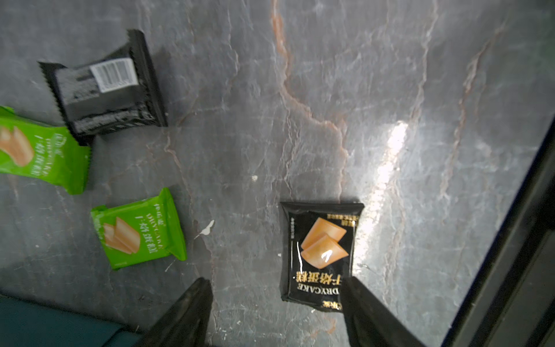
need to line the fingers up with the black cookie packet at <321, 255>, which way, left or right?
right
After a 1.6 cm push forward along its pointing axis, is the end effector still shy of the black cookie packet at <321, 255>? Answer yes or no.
yes
